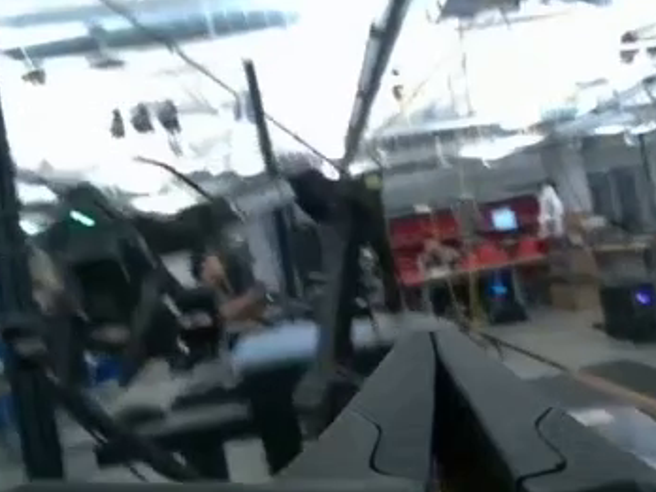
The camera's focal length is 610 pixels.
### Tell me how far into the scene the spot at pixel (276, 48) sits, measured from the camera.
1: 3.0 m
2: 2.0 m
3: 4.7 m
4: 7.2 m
3

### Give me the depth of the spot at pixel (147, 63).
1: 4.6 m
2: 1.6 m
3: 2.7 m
1

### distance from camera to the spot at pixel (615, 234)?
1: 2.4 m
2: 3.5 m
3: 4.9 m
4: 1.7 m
3

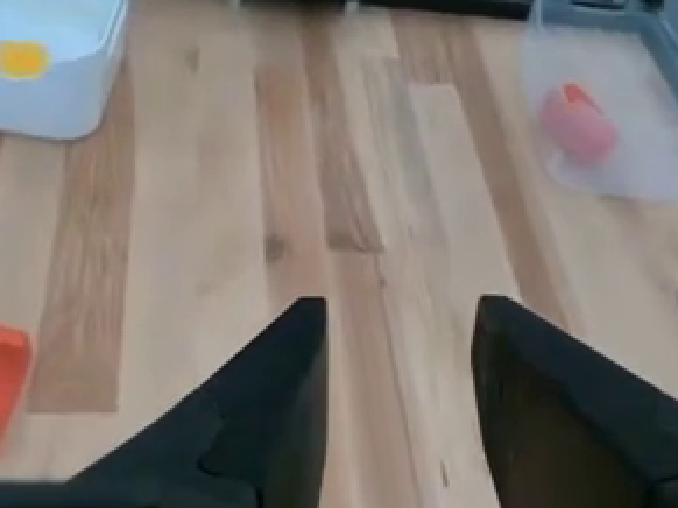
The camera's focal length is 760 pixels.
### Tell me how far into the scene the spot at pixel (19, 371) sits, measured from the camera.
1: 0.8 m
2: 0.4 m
2

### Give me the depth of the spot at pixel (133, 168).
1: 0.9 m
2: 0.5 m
2

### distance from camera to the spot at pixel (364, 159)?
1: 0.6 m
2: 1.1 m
1

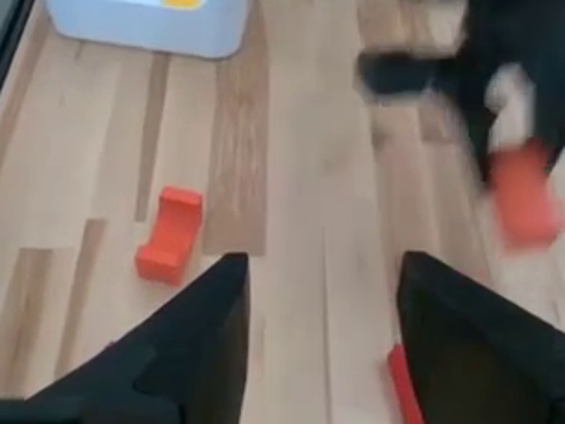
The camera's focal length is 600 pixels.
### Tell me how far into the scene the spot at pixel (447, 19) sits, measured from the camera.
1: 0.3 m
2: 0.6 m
2

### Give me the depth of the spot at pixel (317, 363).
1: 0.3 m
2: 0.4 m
2

